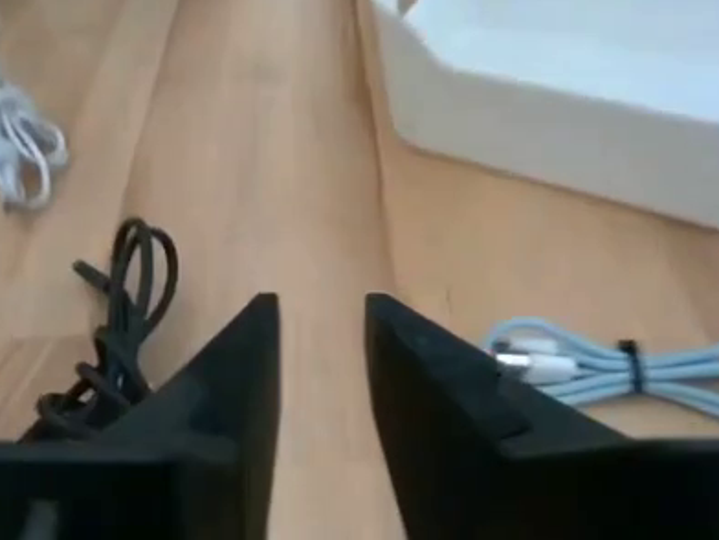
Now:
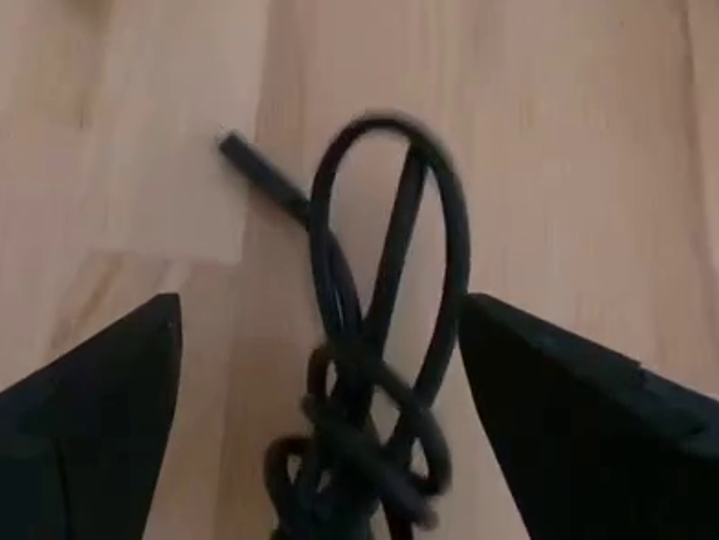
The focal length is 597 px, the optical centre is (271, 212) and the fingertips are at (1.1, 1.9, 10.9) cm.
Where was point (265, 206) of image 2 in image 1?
[95, 295]
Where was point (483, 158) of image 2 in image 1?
[243, 259]
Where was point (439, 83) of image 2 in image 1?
[220, 226]
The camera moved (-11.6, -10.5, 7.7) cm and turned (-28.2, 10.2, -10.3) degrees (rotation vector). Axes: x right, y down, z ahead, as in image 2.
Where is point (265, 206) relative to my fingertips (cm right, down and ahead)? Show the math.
In image 1: (95, 295)
Lens distortion: small
Without the rotation = (95, 295) rotated by (28.2, -10.2, 10.3) degrees = (-33, -64)
Parallax in x = -33 - 265 = -298 px
Pixels from centre = -33 - 271 = -304 px
Depth = (focal length · move right - pixels from centre · move ahead) / parallax = (597 · (-11.6) - (-304) · 7.7) / (-298) = (-6925.2 - (-2340.8)) / (-298) = -4584.4 / (-298) = 15.4 cm
Right of the camera = (x - centre x) · depth / focal length = (265 - 271) · 15.4 / 597 = -0.2 cm
Down from the camera = (y - centre y) · depth / focal length = (206 - 212) · 15.4 / 597 = -0.2 cm
From the fingertips = (right, down, depth) - fingertips = (-0.2, -0.2, 15.4) - (1.1, 1.9, 10.9) = (-1.3, -2.1, 4.5) cm
Between the fingers? no
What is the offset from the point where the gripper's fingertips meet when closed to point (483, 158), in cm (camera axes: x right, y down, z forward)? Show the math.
In image 1: (243, 259)
Lens distortion: small
Without the rotation = (243, 259) rotated by (28.2, -10.2, 10.3) degrees = (145, -70)
Parallax in x = 145 - 483 = -338 px
Pixels from centre = 145 - 271 = -126 px
Depth = (focal length · move right - pixels from centre · move ahead) / parallax = (597 · (-11.6) - (-126) · 7.7) / (-338) = (-6925.2 - (-970.2)) / (-338) = -5955 / (-338) = 17.6 cm
Right of the camera = (x - centre x) · depth / focal length = (483 - 271) · 17.6 / 597 = 6.2 cm
Down from the camera = (y - centre y) · depth / focal length = (158 - 212) · 17.6 / 597 = -1.6 cm
From the fingertips = (right, down, depth) - fingertips = (6.2, -1.6, 17.6) - (1.1, 1.9, 10.9) = (5.1, -3.5, 6.7) cm
Between the fingers? no
